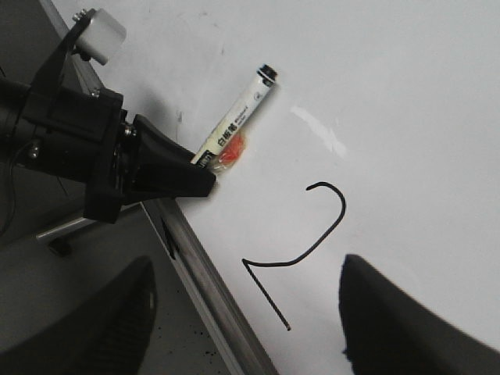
(1) Tell me the actual length of the marker located at (254,94). (Unit: centimetres) Leave out the unit.
Solution: 9.5
(2) In this picture, how far from the camera is the marker located at (254,94) (centimetres)? Leave out the unit.
Solution: 29.8
